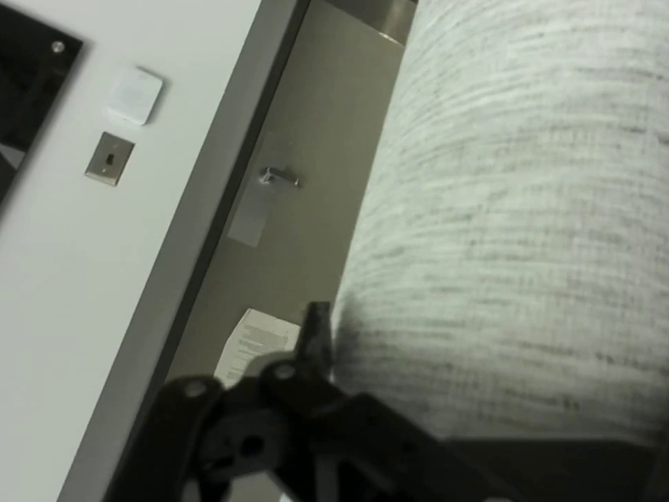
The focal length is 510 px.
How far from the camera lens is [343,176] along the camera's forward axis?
6.199 feet

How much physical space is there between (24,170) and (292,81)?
96.8 cm

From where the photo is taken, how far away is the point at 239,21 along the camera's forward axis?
1.41m

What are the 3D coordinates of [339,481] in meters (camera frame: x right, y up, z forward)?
(0.001, -0.045, 0.100)

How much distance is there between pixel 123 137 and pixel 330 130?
31.89 inches

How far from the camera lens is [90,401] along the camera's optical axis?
1.20 metres

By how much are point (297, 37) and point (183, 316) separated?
107.4 cm

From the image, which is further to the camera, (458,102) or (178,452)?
(458,102)

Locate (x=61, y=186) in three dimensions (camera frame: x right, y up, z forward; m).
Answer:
(-0.624, 0.148, 1.218)

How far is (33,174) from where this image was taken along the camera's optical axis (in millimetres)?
1195

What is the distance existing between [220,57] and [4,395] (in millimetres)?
950

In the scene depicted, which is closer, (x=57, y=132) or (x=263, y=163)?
(x=57, y=132)

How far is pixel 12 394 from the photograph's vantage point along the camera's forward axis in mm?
1139

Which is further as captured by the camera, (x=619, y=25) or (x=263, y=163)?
(x=263, y=163)

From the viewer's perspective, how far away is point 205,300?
5.603 feet

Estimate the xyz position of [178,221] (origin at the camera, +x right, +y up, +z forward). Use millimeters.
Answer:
(-401, 77, 1353)

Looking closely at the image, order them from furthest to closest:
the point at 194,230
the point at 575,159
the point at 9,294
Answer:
the point at 194,230 > the point at 9,294 > the point at 575,159

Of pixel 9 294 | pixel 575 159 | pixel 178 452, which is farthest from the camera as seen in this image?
pixel 9 294

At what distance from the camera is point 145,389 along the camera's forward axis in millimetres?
1416

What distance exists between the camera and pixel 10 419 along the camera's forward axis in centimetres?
113.2

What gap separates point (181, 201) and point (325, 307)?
1257 millimetres

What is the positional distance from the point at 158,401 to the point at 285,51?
184.2 centimetres

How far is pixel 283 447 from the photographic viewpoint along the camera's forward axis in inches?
4.64
